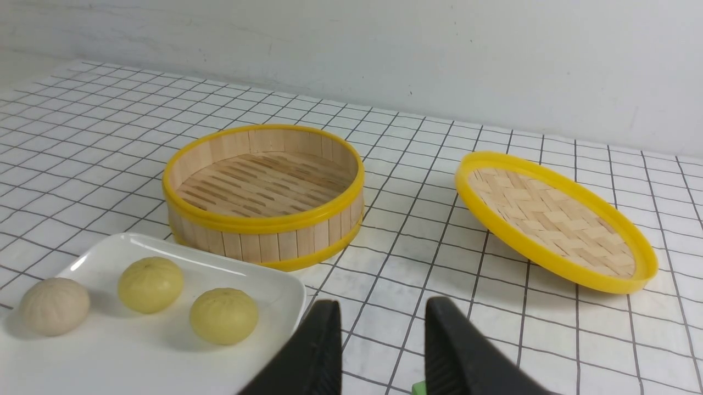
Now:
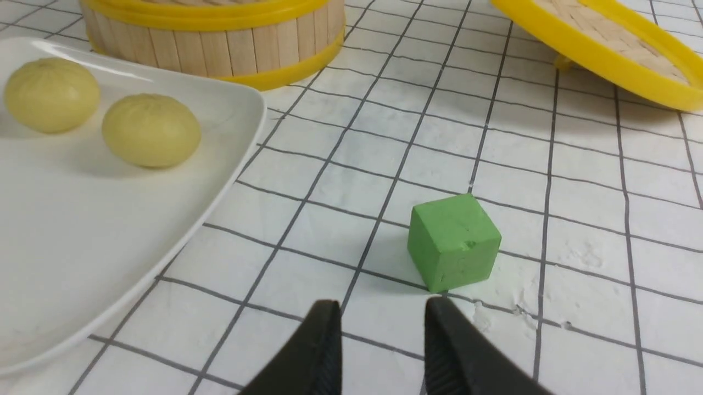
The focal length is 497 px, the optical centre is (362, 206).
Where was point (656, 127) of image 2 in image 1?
[607, 301]
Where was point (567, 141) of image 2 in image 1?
[535, 314]
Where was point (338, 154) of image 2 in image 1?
[358, 327]
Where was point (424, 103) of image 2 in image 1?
[424, 278]
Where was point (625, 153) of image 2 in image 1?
[581, 325]
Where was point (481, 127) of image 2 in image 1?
[468, 301]
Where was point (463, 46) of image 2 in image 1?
[456, 224]
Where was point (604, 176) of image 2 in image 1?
[562, 347]
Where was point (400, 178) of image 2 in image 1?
[405, 348]
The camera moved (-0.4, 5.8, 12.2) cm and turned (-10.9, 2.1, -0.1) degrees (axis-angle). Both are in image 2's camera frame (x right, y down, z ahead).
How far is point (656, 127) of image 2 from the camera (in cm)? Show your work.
Match in image 1: (607, 301)
Lens distortion: small
Without the rotation = (607, 301) rotated by (10.9, -2.1, 0.1) degrees = (581, 205)
Disparity in y = 205 − 127 = 78 px
Pixels from centre = 205 − 206 = -1 px
Depth = (focal length × move down − pixels from centre × move ahead) ÷ disparity = (497 × 5.8 − (-1) × 12.2) ÷ 78 = (2882.6 − (-12.2)) ÷ 78 = 2894.8 ÷ 78 = 37.1 cm
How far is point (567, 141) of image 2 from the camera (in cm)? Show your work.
Match in image 1: (535, 314)
Lens distortion: small
Without the rotation = (535, 314) rotated by (10.9, -2.1, 0.1) degrees = (511, 217)
Disparity in y = 217 − 141 = 76 px
Pixels from centre = 217 − 206 = 11 px
Depth = (focal length × move down − pixels from centre × move ahead) ÷ disparity = (497 × 5.8 − 11 × 12.2) ÷ 76 = (2882.6 − 134.2) ÷ 76 = 2748.4 ÷ 76 = 36.2 cm
